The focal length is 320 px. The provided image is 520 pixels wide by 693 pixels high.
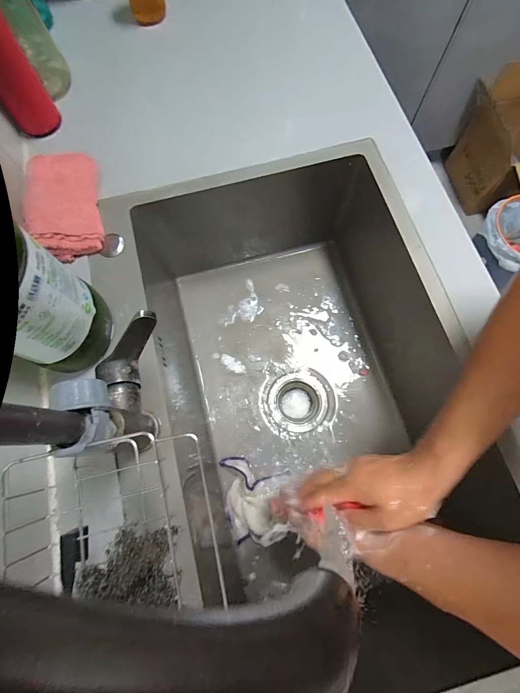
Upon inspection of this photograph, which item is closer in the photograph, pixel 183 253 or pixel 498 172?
pixel 183 253

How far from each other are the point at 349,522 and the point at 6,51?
0.716 m

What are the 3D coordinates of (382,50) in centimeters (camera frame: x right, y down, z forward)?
(39.3, -94.9, 102.7)

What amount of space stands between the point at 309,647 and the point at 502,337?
12.75 inches

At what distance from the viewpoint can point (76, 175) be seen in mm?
448

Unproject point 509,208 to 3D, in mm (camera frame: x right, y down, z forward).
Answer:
(849, -471, 1092)

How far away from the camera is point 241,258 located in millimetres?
653

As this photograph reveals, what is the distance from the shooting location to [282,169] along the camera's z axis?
0.476 meters

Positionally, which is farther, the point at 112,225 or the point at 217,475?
the point at 217,475

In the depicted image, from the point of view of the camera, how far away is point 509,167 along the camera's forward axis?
1138 mm

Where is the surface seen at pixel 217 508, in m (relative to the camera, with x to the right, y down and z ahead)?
(-0.072, 0.272, 0.537)

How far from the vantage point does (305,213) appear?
58.9cm

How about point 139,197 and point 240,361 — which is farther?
point 240,361

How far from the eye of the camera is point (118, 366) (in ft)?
1.090

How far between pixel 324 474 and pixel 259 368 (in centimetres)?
25.6

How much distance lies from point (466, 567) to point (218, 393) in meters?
0.419

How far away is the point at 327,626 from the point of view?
0.273 ft

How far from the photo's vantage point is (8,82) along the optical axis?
1.423 feet

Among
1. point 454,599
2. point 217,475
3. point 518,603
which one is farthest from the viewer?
point 217,475

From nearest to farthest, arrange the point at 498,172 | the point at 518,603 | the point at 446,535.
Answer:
the point at 518,603
the point at 446,535
the point at 498,172

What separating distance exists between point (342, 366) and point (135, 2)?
74.1 cm

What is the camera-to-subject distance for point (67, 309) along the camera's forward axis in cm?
31.7

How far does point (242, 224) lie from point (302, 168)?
0.139 m
